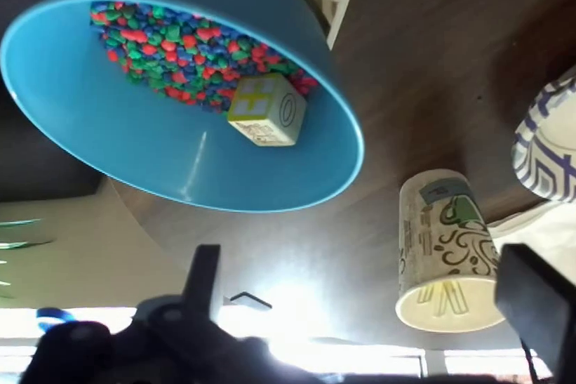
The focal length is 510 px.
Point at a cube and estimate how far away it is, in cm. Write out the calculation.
Pixel: (265, 111)
Edges: (233, 96), (302, 123)
Apparent size = √((302 − 233)² + (123 − 96)²) = 74 px
Physical size ≈ 4.2 cm
Distance = focal length × physical size ÷ apparent size = 510 × 4.2 ÷ 74 = 28.9 cm
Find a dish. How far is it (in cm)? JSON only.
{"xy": [560, 156], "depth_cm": 39.8}
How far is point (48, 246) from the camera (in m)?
1.281
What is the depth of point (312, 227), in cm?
51.7
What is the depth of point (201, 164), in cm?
32.8
